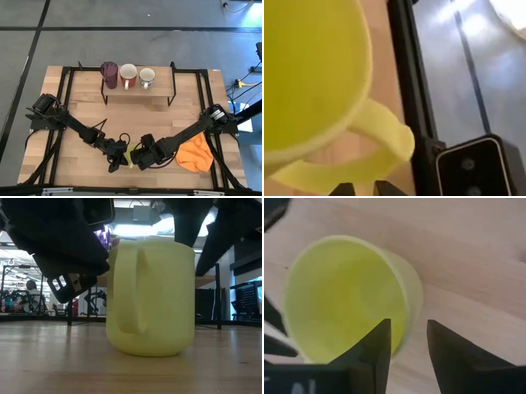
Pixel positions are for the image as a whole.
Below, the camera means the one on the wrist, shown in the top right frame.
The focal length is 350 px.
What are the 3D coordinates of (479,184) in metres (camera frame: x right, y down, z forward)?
(0.048, 0.051, 0.212)

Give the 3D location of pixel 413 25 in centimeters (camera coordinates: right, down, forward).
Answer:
(1.4, -6.2, 31.9)

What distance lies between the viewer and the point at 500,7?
3.281 metres

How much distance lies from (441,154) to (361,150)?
0.055 meters

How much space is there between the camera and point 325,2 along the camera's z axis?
0.373ft

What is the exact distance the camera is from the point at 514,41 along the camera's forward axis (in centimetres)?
319.9

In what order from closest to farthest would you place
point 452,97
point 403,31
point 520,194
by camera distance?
point 520,194, point 403,31, point 452,97

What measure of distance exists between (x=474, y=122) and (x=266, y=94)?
2.073 metres

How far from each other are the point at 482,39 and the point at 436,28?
1.884 ft

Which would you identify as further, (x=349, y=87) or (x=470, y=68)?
(x=470, y=68)

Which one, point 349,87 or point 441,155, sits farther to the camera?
point 441,155

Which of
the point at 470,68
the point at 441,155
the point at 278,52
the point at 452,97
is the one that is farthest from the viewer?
the point at 470,68

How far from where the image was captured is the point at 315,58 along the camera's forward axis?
117mm

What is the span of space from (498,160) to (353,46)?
0.135 metres

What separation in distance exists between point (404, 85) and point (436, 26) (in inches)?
83.02

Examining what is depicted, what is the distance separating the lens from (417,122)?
0.262 m

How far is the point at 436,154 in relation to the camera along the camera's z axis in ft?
0.792

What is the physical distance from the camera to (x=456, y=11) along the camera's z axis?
2652 mm

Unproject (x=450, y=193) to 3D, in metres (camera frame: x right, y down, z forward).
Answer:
(0.034, 0.059, 0.220)

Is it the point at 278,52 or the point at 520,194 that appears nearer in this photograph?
the point at 278,52

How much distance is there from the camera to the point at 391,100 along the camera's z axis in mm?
256

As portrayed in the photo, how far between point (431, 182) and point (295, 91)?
0.138 metres

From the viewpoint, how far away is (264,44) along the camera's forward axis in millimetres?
128
